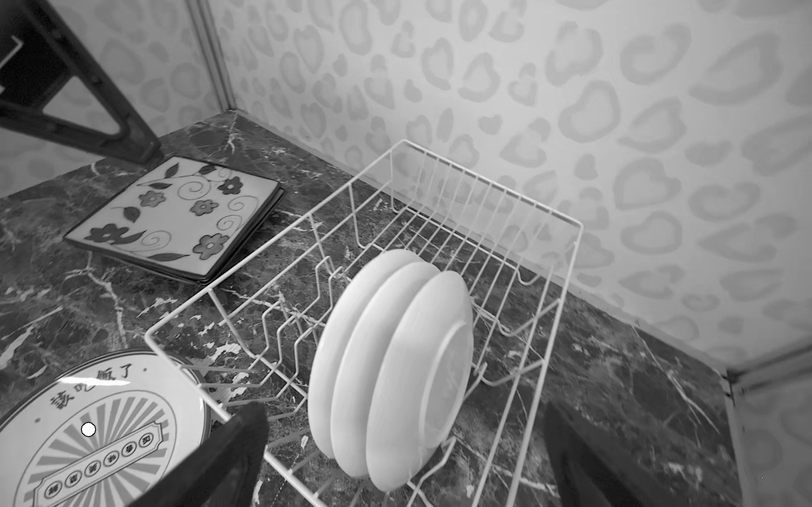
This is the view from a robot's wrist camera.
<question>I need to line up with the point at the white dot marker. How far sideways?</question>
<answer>32.2 centimeters to the left</answer>
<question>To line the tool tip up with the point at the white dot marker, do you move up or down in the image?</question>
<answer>Down</answer>
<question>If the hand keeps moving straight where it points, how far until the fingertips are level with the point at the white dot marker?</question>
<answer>11.8 centimeters</answer>
